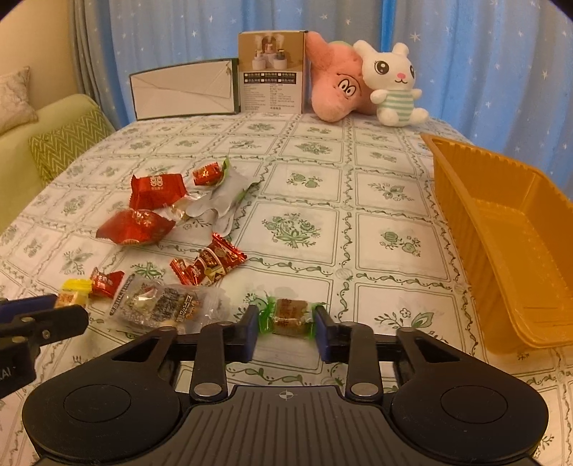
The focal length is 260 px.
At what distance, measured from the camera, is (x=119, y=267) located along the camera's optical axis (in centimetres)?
20.1

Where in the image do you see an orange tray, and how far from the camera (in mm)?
(501, 229), 237 mm

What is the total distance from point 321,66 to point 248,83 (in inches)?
5.89

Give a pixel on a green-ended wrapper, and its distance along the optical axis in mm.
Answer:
(288, 317), 158 mm

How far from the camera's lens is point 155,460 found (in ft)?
0.108

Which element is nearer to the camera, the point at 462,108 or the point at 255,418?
the point at 255,418

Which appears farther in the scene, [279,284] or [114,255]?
[114,255]

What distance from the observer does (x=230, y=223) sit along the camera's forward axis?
23.4cm

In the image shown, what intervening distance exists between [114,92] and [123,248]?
1318 mm

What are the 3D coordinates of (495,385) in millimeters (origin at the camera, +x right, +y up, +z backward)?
(55, -36, -47)

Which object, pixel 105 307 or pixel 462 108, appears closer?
pixel 105 307

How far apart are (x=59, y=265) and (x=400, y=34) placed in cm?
79.3

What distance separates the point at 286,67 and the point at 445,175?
0.390m

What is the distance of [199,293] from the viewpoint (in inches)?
6.18

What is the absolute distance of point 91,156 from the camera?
0.387 meters

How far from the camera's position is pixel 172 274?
0.197 meters

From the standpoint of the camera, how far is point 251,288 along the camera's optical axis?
18.8 centimetres

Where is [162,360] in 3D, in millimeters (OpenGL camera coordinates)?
(-35, -32, -67)

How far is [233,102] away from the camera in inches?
18.98
